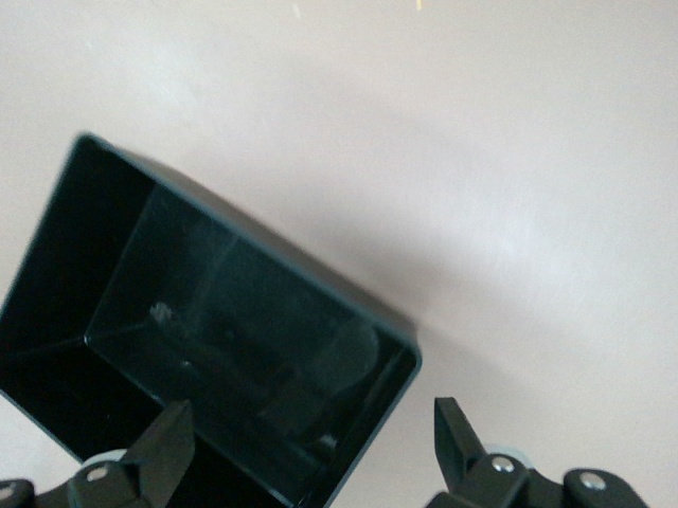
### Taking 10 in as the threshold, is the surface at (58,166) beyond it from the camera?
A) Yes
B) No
A) Yes

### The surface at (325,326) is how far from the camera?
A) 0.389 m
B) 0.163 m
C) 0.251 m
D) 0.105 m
A) 0.389 m

